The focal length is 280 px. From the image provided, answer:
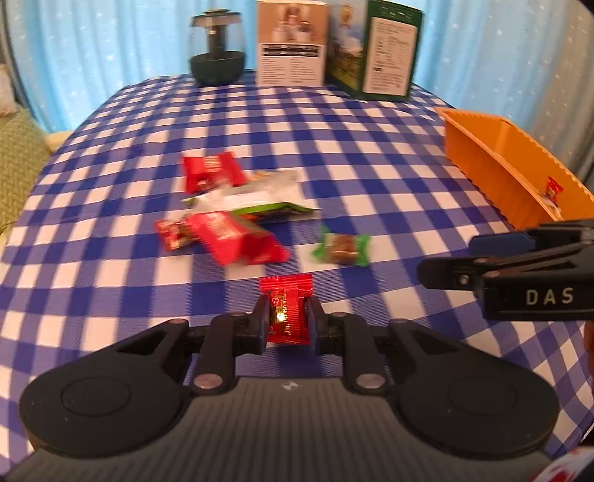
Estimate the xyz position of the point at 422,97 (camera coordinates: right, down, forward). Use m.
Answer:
(0.300, -0.311, 0.521)

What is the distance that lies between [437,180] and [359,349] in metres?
0.291

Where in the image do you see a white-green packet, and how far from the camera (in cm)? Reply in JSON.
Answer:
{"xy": [252, 198], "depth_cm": 22.3}

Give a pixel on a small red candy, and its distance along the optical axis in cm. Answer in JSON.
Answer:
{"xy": [288, 311], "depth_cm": 14.4}

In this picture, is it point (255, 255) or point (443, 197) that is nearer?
point (255, 255)

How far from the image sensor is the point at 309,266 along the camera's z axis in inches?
8.13

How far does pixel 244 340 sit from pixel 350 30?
52.0 cm

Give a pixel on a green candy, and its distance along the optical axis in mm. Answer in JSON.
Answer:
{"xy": [341, 248], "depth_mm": 203}

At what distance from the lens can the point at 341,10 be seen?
0.389 m

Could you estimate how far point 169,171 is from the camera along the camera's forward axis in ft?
0.922

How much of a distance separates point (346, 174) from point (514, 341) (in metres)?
0.235

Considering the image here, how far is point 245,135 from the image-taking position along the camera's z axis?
337mm

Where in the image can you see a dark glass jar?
[216, 51]

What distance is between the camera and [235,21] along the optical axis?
426 mm

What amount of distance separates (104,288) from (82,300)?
23mm

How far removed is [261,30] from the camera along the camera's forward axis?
15.99 inches

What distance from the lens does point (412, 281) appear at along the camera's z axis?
19.9cm

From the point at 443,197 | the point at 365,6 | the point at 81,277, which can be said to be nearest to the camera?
the point at 81,277

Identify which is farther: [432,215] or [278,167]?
[278,167]

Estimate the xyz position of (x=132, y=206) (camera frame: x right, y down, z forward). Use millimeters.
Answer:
(-154, -28, 241)

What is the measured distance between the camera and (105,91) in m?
0.758
